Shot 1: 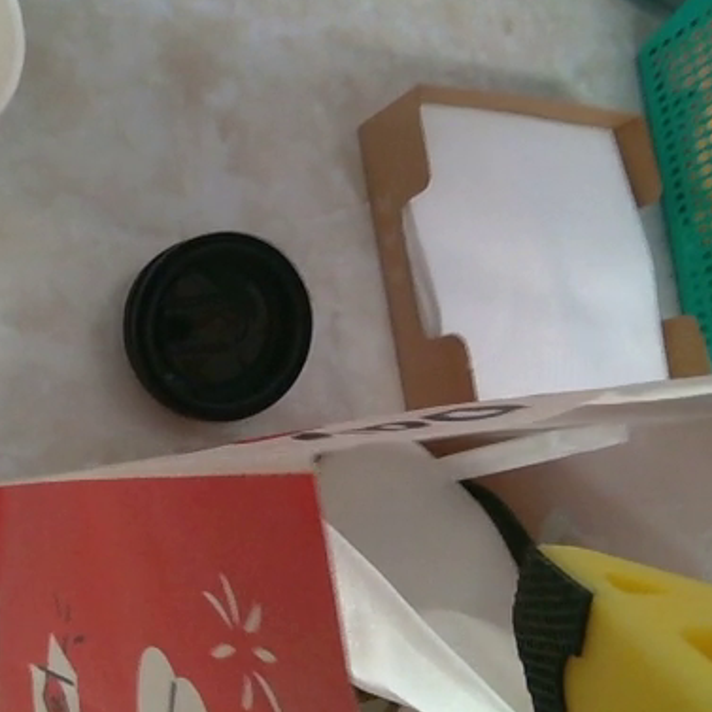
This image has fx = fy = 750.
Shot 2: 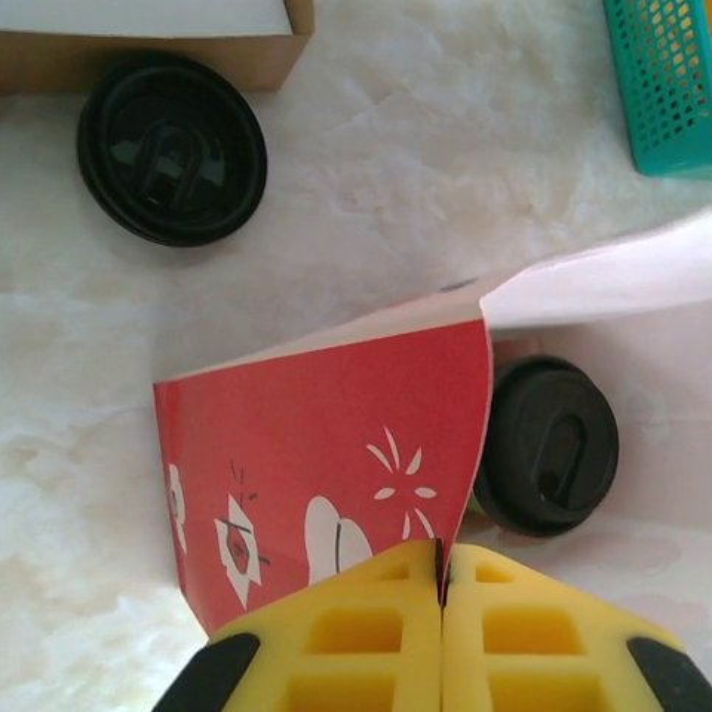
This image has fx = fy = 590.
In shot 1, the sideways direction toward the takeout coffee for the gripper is left.
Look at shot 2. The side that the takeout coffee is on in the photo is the right.
